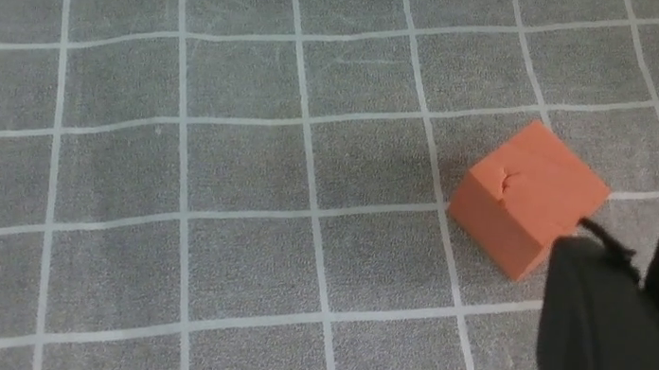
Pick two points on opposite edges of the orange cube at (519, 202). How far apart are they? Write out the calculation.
Real size ~ 4.6 cm
Opposite edges: (476, 243), (572, 153)
Size in pixels = sqrt((572 - 476)**2 + (243 - 153)**2) = 132 px
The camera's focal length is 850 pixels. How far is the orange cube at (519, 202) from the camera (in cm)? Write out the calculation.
Depth = focal length * real size / size in pixels = 850 * 4.6 / 132 = 29.6 cm
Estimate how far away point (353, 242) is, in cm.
30.7
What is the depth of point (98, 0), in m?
0.354
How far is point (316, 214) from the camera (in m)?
0.311
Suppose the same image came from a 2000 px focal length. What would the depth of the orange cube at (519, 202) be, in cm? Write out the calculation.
Depth = focal length * real size / size in pixels = 2000 * 4.6 / 132 = 69.7 cm
